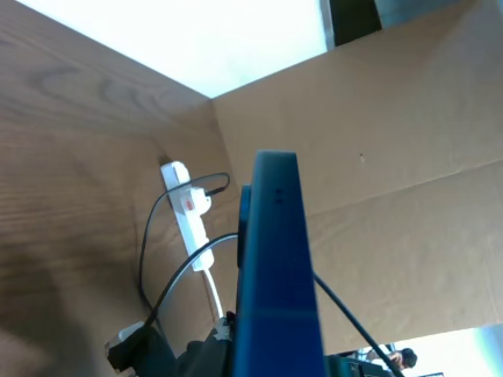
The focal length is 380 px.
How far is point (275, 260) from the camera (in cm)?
8.2
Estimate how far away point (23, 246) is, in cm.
37.3
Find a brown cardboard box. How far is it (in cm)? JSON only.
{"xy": [399, 112], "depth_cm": 97.0}
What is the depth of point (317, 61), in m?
1.008
